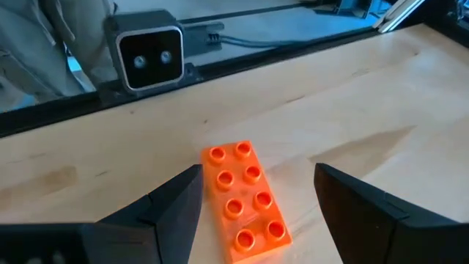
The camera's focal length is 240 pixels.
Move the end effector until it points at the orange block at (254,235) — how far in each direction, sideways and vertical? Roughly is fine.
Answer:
0.00 m left, 0.03 m down
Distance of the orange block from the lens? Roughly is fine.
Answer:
about 0.11 m
